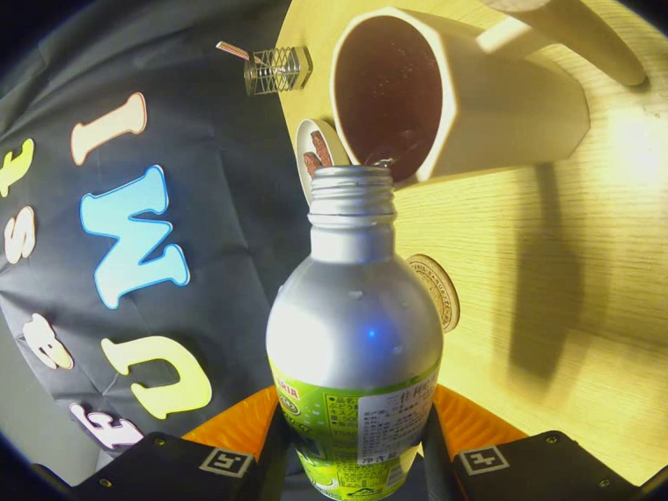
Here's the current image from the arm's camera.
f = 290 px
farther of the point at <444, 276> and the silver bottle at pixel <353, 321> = the point at <444, 276>
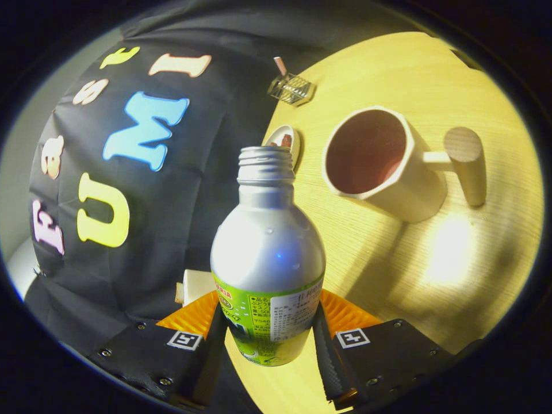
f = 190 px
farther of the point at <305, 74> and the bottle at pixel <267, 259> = the point at <305, 74>
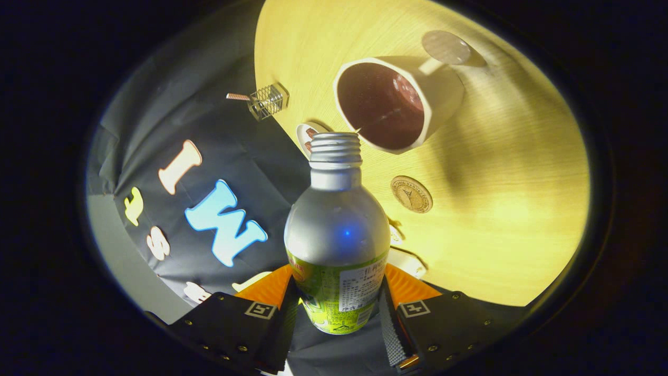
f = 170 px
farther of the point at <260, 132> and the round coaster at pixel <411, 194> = the point at <260, 132>
